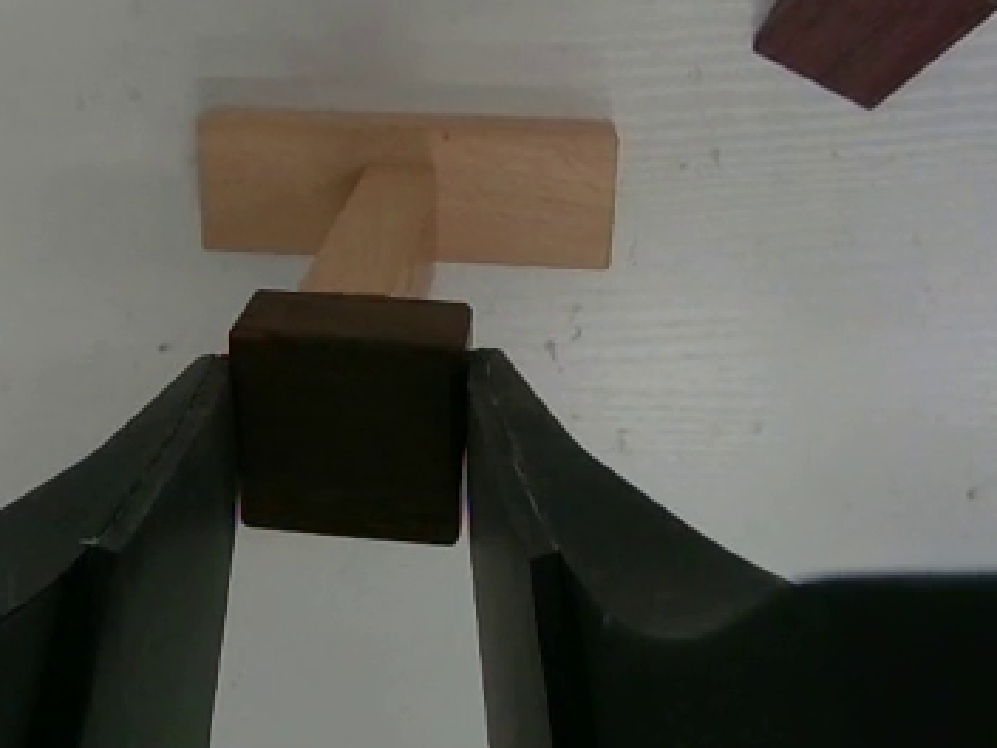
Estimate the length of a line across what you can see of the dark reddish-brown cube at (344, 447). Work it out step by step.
Real size ≈ 3.1 cm
Endpoints: (341, 533), (351, 295)
Size in the image = √((351 - 341)² + (533 - 295)²) = 238 px
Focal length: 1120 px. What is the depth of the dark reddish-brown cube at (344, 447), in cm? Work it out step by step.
Distance = focal length · real size / size in the image = 1120 · 3.1 / 238 = 14.6 cm
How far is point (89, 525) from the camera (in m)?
0.09
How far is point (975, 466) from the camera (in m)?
0.26
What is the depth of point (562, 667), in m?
0.07
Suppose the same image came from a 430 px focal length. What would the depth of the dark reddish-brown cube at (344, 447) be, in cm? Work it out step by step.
Distance = focal length · real size / size in the image = 430 · 3.1 / 238 = 5.6 cm
